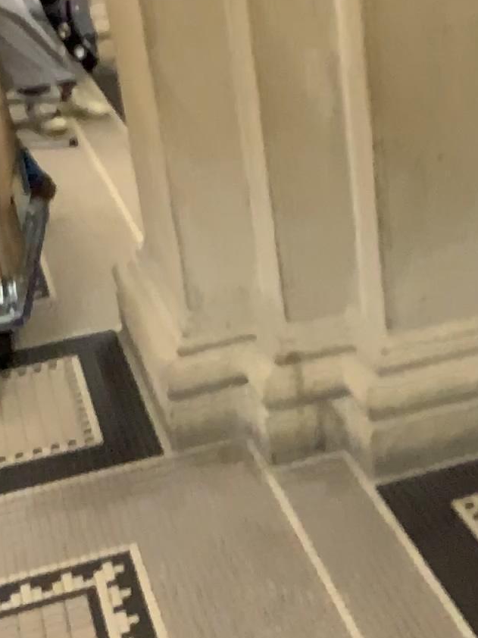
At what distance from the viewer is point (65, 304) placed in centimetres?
358

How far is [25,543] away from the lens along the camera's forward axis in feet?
8.26

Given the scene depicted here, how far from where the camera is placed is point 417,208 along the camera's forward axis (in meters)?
2.46

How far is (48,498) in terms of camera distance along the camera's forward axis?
2.67 m

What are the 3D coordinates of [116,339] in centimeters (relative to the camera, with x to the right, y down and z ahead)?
(-33, 5, 333)

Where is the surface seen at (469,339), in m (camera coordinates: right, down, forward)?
(0.49, 0.04, 2.57)

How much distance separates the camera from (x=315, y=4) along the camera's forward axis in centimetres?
236

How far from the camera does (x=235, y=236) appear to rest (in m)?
2.65

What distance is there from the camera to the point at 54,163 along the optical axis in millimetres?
3871

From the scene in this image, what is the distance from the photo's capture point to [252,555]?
2.39 metres

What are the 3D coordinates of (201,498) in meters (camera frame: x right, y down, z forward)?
(-0.08, 0.38, 2.59)

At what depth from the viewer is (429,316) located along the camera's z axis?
101 inches
